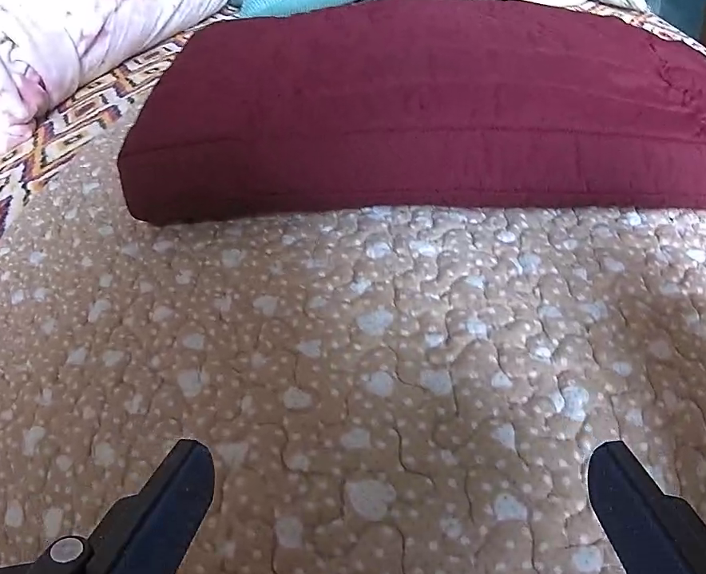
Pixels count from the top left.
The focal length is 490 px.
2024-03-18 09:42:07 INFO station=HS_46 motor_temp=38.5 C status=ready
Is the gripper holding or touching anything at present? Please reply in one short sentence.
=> The gripper does not appear to be holding anything, as its two fingers are apart with nothing gripped between them.
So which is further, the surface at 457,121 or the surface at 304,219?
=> The surface at 304,219
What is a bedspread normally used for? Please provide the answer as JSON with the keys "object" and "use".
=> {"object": "bedspread", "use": "covering a bed"}
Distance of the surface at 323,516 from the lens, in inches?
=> Around 6.8 inches
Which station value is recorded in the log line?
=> HS_46
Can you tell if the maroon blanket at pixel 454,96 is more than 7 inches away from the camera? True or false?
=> True
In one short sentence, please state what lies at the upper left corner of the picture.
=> It is a pale, soft-looking fabric item with a pink pattern.
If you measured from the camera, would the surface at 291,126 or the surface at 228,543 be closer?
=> The surface at 228,543
